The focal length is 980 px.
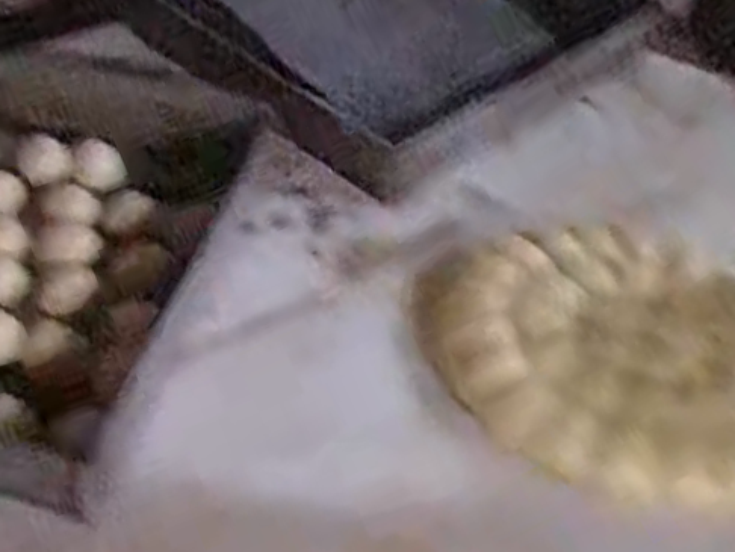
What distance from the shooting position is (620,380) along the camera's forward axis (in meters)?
0.722

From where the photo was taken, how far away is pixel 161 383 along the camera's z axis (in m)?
0.689

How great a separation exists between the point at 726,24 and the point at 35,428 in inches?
34.87

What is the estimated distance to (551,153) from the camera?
97.5cm

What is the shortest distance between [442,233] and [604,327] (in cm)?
16.1

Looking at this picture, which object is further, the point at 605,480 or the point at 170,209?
the point at 170,209

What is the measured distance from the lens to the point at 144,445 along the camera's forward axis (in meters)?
0.649

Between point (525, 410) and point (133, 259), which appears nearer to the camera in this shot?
point (525, 410)

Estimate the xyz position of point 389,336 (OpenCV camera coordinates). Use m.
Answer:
(0.014, 0.045, 0.747)

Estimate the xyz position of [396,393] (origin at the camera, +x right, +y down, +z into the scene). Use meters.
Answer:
(0.019, 0.083, 0.707)

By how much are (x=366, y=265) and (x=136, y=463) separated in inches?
10.38

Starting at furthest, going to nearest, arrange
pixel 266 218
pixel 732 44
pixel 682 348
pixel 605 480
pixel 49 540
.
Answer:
pixel 732 44 → pixel 266 218 → pixel 682 348 → pixel 605 480 → pixel 49 540

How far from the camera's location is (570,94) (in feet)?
3.320

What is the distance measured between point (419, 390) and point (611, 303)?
0.553ft

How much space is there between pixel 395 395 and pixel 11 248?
32.5cm

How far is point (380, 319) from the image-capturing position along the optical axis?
0.761 m

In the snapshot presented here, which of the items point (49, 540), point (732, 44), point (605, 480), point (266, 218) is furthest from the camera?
point (732, 44)

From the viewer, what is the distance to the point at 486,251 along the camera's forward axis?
0.785m

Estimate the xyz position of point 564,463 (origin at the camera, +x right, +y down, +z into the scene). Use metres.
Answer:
(0.125, 0.122, 0.671)

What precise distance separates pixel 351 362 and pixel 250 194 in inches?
7.43

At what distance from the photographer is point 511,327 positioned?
0.746 metres

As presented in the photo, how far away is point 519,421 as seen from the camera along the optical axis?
68.5cm
